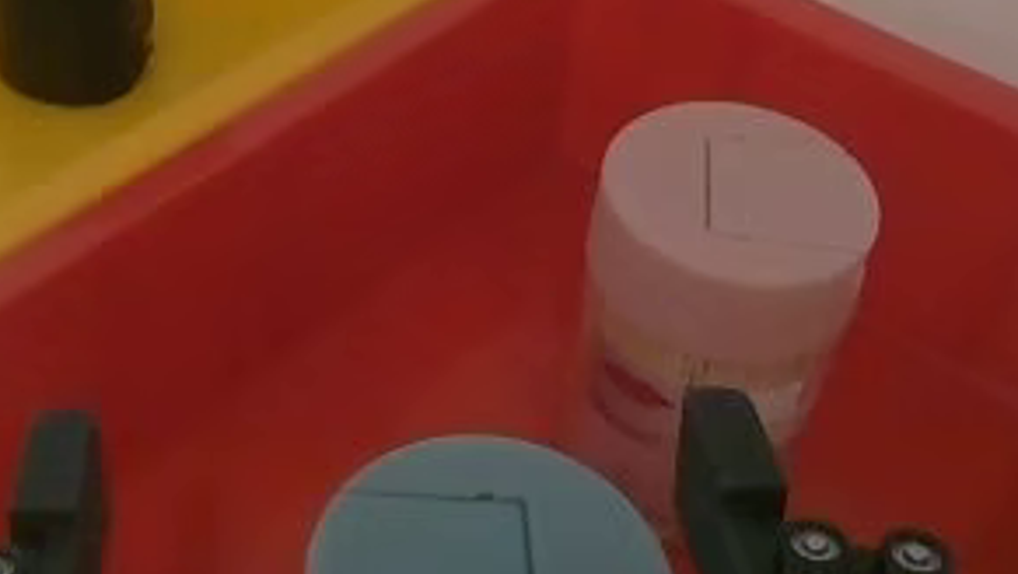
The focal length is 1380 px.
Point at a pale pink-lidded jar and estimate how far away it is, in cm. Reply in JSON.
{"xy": [732, 225], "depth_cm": 23.9}
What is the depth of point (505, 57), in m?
0.340
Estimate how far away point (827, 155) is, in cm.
25.3
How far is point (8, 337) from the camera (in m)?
0.248
